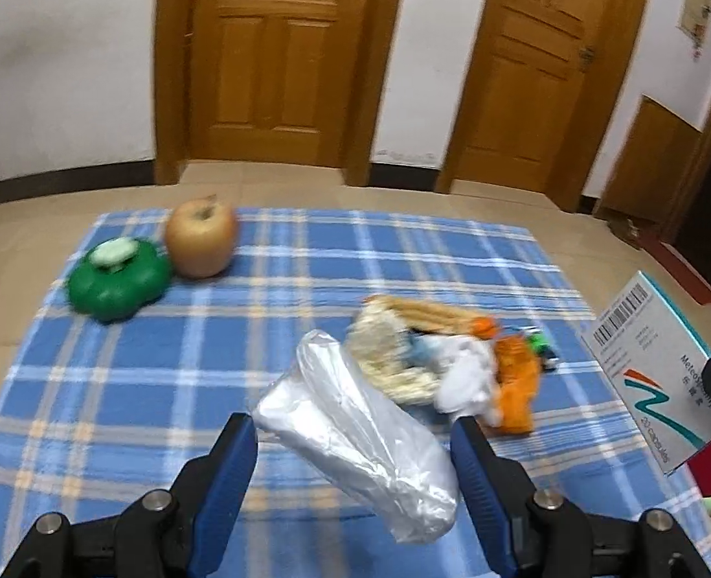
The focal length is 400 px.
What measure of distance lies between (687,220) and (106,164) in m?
3.62

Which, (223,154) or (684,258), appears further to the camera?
(684,258)

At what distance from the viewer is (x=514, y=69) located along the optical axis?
1.76m

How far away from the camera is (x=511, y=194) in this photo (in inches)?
85.55

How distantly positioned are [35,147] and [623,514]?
2.19 meters

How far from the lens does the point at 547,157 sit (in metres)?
2.15

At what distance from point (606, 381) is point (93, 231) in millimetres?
545

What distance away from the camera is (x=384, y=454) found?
0.339 feet

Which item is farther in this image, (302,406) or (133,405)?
(133,405)

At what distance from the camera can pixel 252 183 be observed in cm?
174.0

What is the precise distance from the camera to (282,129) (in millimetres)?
1830

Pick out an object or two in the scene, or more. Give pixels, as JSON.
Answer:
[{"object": "clear plastic bag", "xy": [357, 429]}]

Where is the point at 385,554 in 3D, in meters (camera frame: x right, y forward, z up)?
(0.016, 0.176, -0.139)

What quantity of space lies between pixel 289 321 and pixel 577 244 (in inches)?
77.32

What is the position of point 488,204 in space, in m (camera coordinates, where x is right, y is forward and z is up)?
(0.687, 1.963, 0.446)

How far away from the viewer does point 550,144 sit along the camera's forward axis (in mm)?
2092

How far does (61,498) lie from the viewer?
0.521 ft

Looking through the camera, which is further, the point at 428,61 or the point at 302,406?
the point at 428,61
